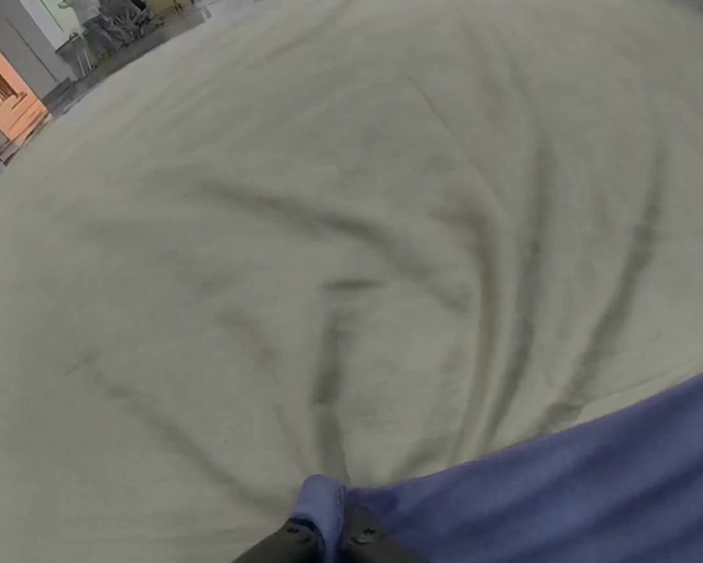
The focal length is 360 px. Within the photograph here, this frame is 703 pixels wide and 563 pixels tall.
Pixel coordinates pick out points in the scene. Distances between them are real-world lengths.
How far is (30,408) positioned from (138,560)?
12.0 centimetres

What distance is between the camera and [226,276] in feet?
0.479

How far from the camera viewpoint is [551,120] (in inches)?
6.36

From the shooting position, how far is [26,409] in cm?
13.9

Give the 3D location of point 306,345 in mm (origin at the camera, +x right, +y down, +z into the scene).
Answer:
(-15, 21, 118)

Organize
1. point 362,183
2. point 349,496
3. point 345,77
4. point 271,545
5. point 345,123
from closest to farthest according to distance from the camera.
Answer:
point 271,545, point 349,496, point 362,183, point 345,123, point 345,77

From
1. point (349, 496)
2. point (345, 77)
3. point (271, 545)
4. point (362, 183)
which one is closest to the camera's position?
point (271, 545)

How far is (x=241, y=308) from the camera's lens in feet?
0.440

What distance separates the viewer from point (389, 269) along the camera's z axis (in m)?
0.127

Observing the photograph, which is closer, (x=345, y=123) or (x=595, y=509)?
(x=595, y=509)

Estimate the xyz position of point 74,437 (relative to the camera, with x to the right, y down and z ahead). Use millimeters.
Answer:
(-126, 64, 121)

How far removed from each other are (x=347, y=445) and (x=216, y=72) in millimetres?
369

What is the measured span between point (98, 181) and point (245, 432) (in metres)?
0.273

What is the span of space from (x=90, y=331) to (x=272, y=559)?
0.151 m

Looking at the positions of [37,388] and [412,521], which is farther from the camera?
[37,388]

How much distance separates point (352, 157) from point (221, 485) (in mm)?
150

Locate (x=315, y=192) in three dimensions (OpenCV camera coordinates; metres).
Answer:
(-0.016, -0.040, 0.161)

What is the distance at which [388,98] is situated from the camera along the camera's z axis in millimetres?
198

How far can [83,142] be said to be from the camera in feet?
1.176

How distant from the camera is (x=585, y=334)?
0.104 metres

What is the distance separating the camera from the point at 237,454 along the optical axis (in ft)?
0.331

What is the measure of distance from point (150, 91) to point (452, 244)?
1.423 ft

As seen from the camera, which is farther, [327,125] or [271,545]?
[327,125]
